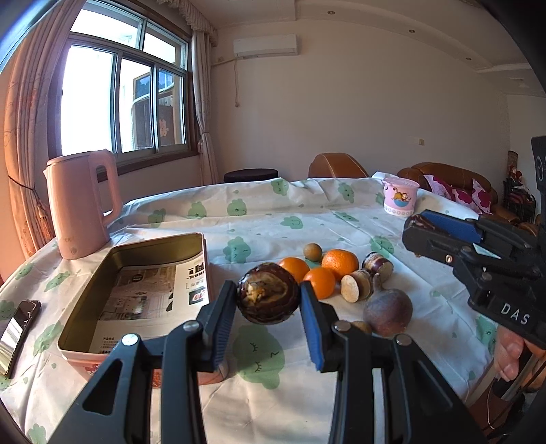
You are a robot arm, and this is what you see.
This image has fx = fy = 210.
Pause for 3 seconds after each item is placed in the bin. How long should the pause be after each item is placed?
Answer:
3 seconds
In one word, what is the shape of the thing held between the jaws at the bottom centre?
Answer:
Round
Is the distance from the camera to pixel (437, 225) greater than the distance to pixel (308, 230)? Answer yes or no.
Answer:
no
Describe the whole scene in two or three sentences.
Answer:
A table with a white and green patterned cloth stands in a room with a window, curtains and a wall-mounted air conditioner. On it are a pink kettle, a brown bin lined with printed paper, a phone, a pink cup and a group of round items, some of them orange. Black and blue gripper jaws reach in from the bottom, and another similar gripper is held by a hand at the right.
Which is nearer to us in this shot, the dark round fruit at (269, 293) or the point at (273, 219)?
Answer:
the dark round fruit
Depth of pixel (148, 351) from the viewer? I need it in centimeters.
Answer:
6.3 cm
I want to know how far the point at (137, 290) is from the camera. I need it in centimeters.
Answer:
23.0 cm
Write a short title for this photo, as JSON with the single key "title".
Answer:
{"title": "Grippers at Work Over a Patterned Tablecloth"}
